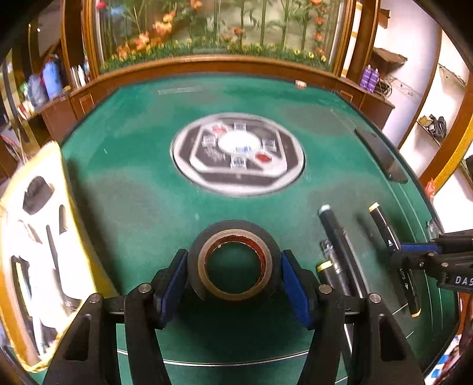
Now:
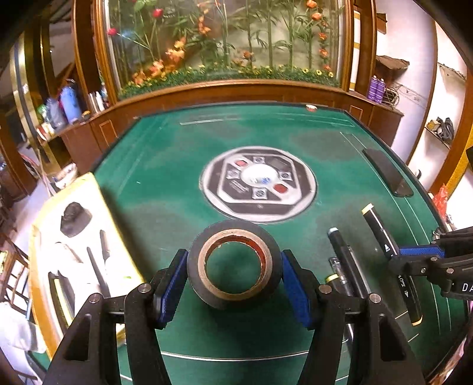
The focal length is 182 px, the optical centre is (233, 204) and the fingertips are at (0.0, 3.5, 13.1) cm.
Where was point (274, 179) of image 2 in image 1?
[257, 147]
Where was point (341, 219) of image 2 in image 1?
[332, 196]
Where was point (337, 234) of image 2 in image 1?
[329, 214]
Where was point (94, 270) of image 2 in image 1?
[51, 251]
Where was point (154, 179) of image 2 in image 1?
[122, 147]
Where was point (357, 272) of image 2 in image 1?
[353, 261]
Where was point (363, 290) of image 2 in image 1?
[359, 281]
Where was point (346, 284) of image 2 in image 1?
[340, 273]
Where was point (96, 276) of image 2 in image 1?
[52, 258]
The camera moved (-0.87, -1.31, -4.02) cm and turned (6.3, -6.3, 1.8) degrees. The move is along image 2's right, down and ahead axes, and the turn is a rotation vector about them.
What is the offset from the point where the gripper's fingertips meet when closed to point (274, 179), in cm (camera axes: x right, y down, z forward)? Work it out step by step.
Same point in image 1: (257, 147)
Lens distortion: small
With the camera's turn undone = (257, 147) rotated by (-6.3, 6.3, -1.8) degrees = (275, 166)
Disparity in y = 166 - 179 = -13 px
Pixels from centre = 166 - 204 = -38 px
Depth = (focal length · move down - pixels from centre · move ahead) / disparity = (182 · (-1.31) - (-38) · (-4.02)) / (-13) = (-238.42 - 152.76) / (-13) = -391.18 / (-13) = 30.1 cm
Right of the camera ≈ 7.0 cm
Down from the camera ≈ -4.3 cm
From the fingertips = (right, down, depth) - fingertips = (7.0, -4.3, 30.1) - (0.0, 3.5, 13.1) = (7.0, -7.8, 17.0) cm
Would closing now pinch that exact spot? no
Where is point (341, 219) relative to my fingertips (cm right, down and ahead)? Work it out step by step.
Same point in image 1: (332, 196)
Lens distortion: too large to triangulate
Estimated depth ≈ 23.2 cm
Right of the camera ≈ 15.7 cm
Down from the camera ≈ 2.2 cm
From the fingertips = (right, down, depth) - fingertips = (15.7, 2.2, 23.2) - (0.0, 3.5, 13.1) = (15.7, -1.3, 10.1) cm
Would closing now pinch that exact spot? no
